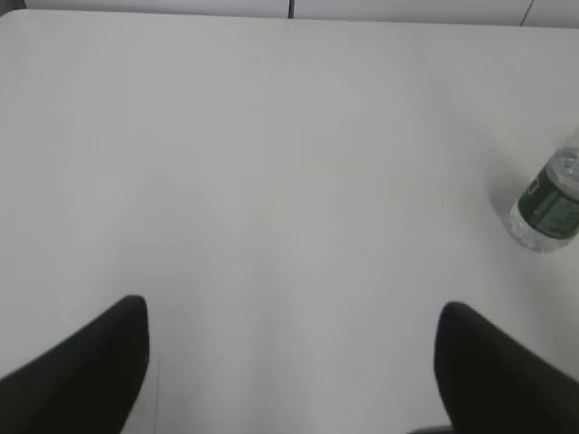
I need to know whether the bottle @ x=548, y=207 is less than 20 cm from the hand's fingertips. no
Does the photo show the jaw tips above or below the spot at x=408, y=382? above
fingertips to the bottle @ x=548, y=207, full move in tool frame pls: 22.6 cm right / 7.5 cm down / 27.1 cm forward
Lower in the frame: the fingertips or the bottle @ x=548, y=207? the fingertips
